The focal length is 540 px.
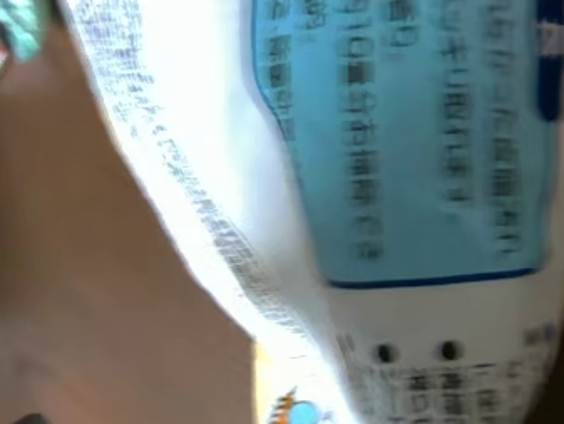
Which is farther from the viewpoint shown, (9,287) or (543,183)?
(9,287)

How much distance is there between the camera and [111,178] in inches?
9.14

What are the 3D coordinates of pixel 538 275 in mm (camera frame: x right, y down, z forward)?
(27, 7, 55)

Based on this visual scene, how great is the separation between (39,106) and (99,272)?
8.5 cm

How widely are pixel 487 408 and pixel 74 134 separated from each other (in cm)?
22.8

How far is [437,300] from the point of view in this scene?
5.6 cm

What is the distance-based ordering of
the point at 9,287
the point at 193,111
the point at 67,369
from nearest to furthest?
the point at 193,111 < the point at 67,369 < the point at 9,287

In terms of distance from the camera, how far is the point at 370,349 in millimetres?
61

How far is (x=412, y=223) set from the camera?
5.5cm

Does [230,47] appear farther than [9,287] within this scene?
No

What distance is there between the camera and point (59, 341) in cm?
31.5

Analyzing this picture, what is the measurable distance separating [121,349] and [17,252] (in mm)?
121

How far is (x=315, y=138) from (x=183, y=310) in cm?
16.5

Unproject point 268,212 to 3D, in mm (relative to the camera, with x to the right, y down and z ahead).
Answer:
(-1, 0, 64)

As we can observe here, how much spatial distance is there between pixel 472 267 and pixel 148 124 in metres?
0.061

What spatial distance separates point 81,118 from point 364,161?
0.211 metres

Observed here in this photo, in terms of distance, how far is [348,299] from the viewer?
60 mm

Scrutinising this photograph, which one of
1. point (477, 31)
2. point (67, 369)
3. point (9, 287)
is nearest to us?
point (477, 31)

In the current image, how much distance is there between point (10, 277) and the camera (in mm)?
356

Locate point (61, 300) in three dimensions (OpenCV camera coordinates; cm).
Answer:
(-12.1, 4.9, 30.0)

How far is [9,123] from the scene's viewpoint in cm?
30.1

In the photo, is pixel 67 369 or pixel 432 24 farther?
pixel 67 369

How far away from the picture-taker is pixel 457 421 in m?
0.062
